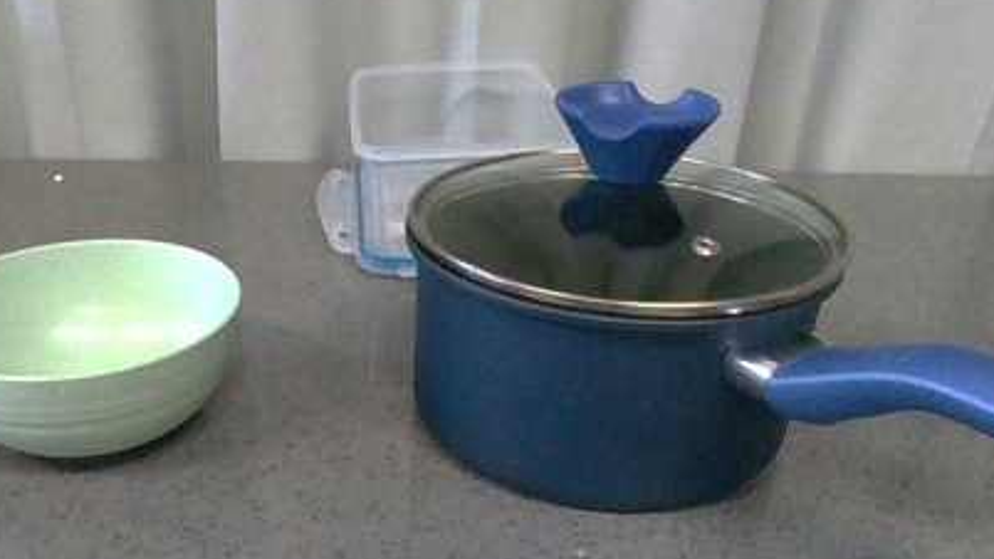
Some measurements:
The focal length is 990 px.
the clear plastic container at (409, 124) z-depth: 73 cm
